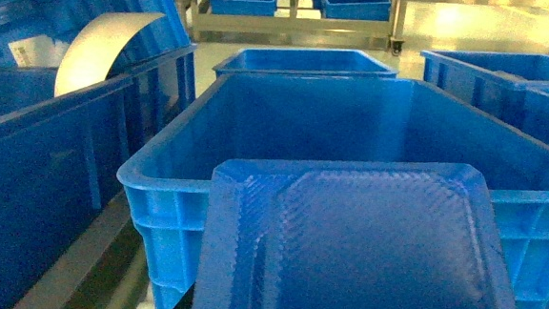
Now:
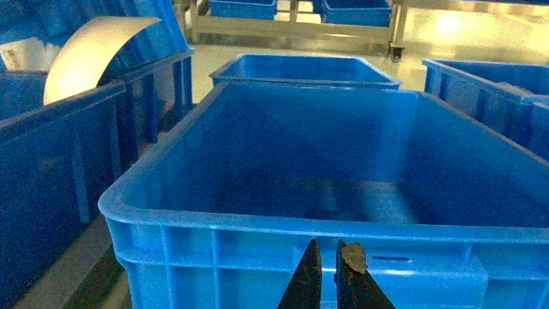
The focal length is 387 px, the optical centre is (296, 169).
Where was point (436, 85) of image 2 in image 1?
[434, 75]
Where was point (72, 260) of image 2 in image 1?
[87, 242]
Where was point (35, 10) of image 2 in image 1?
[44, 8]
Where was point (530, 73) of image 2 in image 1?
[526, 62]
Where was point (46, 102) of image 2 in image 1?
[57, 94]
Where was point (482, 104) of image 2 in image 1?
[478, 91]
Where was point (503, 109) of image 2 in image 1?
[498, 95]
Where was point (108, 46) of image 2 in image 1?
[115, 40]
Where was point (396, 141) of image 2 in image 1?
[394, 128]
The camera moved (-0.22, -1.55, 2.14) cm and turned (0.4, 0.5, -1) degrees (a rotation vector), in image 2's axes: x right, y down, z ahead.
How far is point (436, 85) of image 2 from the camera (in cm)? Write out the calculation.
Same point in image 1: (434, 75)
Lens distortion: small
With the camera's turn undone = (434, 75) rotated by (-0.4, -0.5, 1) degrees = (432, 81)
Parallax in x = 432 − 436 = -4 px, too small to triangulate
Estimated depth ≈ 93.6 cm
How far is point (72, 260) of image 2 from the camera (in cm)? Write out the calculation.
Same point in image 1: (87, 242)
Lens distortion: small
With the camera's turn undone = (87, 242) rotated by (-0.4, -0.5, 1) degrees = (81, 241)
Parallax in y = 241 − 260 = -19 px
Pixels from centre = 241 − 169 = 72 px
Depth = (focal length × move down − pixels from centre × move ahead) ÷ parallax = (387 × (-1.55) − 72 × 2.14) ÷ (-19) = (-599.85 − 154.08) ÷ (-19) = -753.93 ÷ (-19) = 39.7 cm
